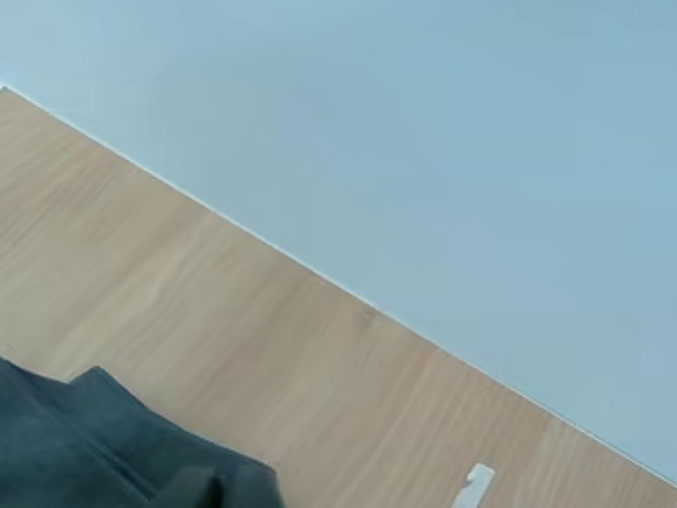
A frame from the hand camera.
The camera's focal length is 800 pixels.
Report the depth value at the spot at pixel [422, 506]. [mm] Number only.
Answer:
437
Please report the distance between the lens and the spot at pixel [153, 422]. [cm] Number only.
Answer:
44.0
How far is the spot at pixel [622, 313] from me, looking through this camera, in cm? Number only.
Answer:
41.0
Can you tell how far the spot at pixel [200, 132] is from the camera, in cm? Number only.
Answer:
50.9
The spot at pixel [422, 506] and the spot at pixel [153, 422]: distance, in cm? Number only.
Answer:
15.7
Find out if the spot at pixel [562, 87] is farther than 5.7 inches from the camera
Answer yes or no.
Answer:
Yes
